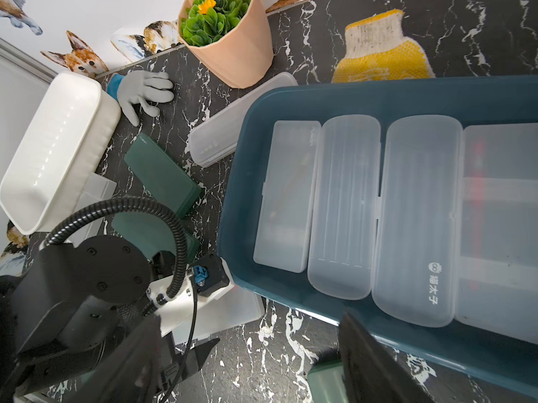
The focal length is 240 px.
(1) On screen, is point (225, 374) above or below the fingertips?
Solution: Below
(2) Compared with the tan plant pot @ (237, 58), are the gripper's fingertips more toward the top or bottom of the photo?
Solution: Bottom
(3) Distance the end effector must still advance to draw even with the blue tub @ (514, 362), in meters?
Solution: 0.064
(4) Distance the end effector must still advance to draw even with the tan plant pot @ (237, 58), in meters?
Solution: 0.358
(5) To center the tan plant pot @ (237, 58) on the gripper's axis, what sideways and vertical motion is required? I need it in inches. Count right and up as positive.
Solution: [-0.9, 3.4]
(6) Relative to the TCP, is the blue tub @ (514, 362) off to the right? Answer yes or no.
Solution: Yes
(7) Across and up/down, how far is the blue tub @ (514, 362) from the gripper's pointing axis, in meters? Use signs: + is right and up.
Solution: [0.225, -0.131]
